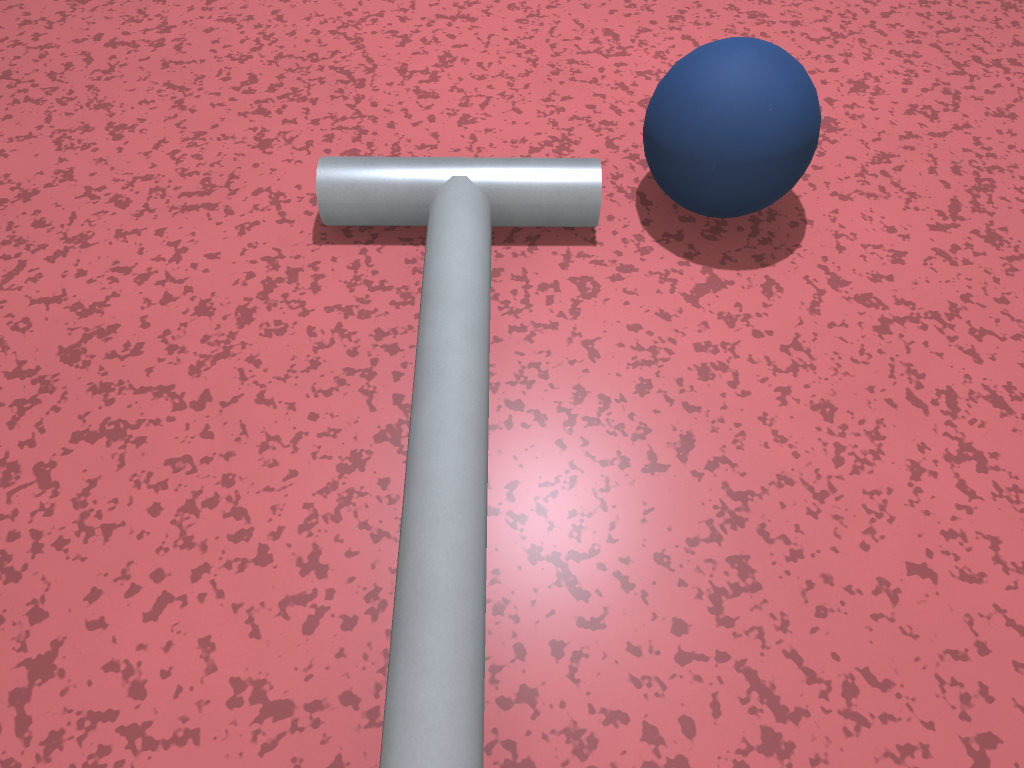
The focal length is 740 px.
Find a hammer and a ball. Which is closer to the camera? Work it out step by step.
Hammer: at (448, 420), depth ≈ 22.1 cm
Ball: at (731, 127), depth ≈ 26.0 cm
Depths: 22.1 < 26.0
Closer: hammer
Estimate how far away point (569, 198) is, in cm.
28.7
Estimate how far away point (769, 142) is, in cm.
26.1
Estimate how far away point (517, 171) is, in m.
0.286
